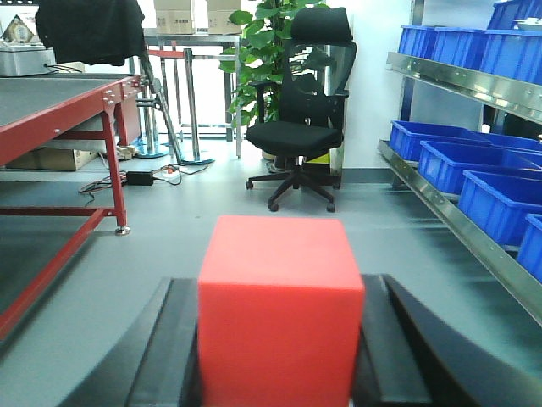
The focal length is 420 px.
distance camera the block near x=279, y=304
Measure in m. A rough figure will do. 0.08 m.
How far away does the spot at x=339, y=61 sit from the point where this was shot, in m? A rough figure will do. Roughly 2.59 m.
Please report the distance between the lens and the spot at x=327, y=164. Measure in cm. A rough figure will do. The spot at x=327, y=164 sits about 297 cm away.
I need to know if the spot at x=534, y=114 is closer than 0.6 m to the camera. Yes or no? No
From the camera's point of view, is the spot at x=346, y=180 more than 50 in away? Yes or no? Yes
